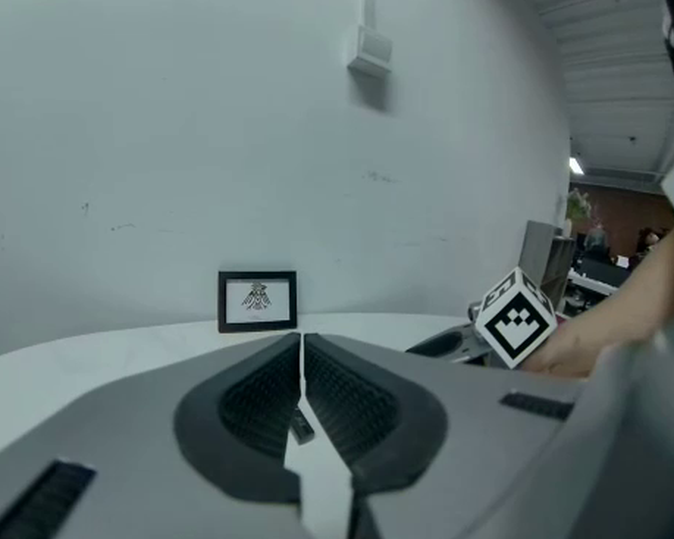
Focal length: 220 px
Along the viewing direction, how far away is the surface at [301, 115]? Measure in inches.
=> ~13.6 in.
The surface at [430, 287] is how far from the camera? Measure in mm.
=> ~673 mm.
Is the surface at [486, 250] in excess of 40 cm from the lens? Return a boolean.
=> True
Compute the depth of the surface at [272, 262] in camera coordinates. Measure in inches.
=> ~16.6 in.
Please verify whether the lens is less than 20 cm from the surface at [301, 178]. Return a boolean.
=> False
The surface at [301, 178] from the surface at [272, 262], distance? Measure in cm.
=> ~17.4 cm.
